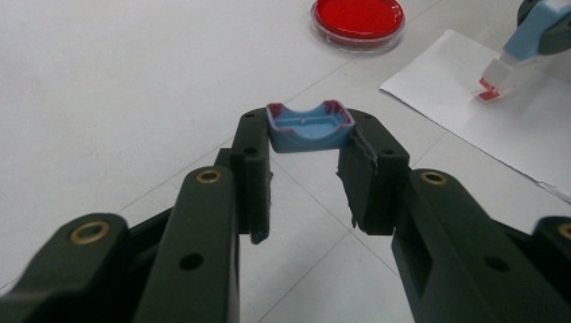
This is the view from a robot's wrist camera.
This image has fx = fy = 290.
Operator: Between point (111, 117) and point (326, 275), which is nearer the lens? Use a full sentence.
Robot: For point (326, 275) versus point (111, 117), closer to the camera is point (326, 275).
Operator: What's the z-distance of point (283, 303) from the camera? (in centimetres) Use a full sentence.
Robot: Point (283, 303) lies at roughly 13.5 cm from the camera.
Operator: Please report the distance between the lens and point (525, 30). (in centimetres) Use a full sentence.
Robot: The depth of point (525, 30) is 16.7 cm.
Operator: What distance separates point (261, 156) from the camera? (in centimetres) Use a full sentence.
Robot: The depth of point (261, 156) is 7.9 cm.
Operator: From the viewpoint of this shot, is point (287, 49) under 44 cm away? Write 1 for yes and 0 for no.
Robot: 1
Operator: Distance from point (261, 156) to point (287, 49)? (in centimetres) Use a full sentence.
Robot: The Euclidean distance from point (287, 49) to point (261, 156) measures 18.7 cm.
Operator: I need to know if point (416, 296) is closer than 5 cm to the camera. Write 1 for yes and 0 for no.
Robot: 0
